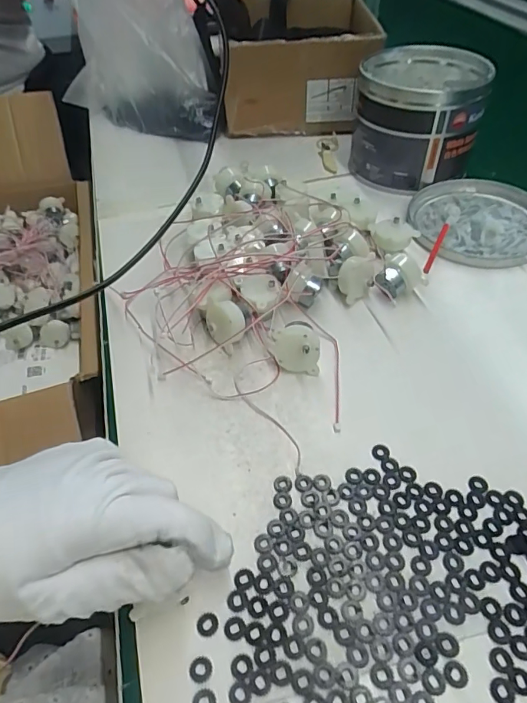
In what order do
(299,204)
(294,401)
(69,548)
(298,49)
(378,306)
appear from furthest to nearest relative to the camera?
(298,49) → (299,204) → (378,306) → (294,401) → (69,548)

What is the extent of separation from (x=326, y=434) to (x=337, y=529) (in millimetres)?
62

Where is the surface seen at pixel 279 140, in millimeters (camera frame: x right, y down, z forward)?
(20, -266, 595)

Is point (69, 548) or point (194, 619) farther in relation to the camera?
point (194, 619)

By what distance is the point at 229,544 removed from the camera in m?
0.240

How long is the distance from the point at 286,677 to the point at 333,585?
0.153ft

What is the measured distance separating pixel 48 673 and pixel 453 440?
324mm

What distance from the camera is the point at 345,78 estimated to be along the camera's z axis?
54.8cm

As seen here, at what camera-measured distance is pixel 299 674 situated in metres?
0.219

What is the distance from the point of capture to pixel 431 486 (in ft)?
0.916

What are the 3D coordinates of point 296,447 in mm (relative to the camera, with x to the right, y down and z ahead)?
(21, 61, 301)

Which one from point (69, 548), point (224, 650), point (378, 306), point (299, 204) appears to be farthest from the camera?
point (299, 204)

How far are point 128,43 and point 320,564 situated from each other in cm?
62.7

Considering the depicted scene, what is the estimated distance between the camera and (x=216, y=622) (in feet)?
0.772

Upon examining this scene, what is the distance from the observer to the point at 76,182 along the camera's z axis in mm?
708

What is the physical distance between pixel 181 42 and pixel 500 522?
611mm

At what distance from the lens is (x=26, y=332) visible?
0.557 m

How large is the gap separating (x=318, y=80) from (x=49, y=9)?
1223mm

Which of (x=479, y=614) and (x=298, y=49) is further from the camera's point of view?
(x=298, y=49)

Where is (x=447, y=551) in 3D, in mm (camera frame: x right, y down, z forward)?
(99, 108, 255)

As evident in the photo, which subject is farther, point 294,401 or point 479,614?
point 294,401

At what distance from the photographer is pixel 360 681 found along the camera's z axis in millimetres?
216

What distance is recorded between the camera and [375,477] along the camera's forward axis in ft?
0.935
